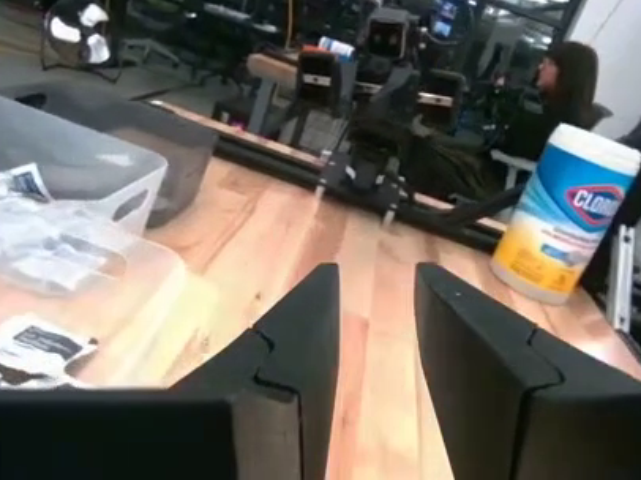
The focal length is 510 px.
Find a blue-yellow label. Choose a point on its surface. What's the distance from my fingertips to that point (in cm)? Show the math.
Where the fingertips would meet: pixel (380, 290), depth: about 11.0 cm
Blue-yellow label: pixel (573, 193), depth: about 60.5 cm
Forward = object depth - fingertip depth = 60.5 - 11.0 = 49.5 cm
Right of the fingertips: about 27.5 cm
Down from the fingertips: about -2.8 cm
Distance = sqrt(forward^2 + right^2 + down^2) = sqrt(49.5^2 + 27.5^2 + (-2.8)^2) = 56.7 cm
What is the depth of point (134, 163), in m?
0.47
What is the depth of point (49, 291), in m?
0.37
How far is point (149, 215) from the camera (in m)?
0.46
